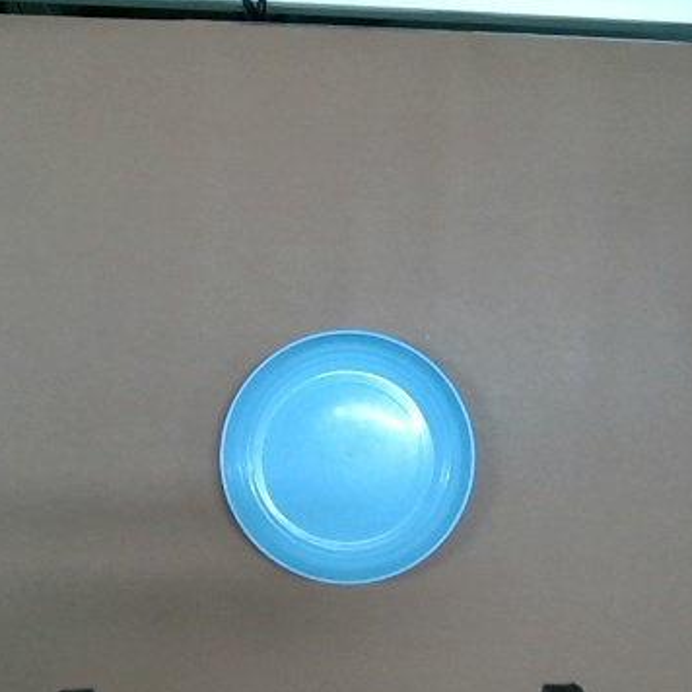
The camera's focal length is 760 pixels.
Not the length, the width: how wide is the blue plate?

7.7 inches.

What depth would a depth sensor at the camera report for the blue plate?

23.7 inches.

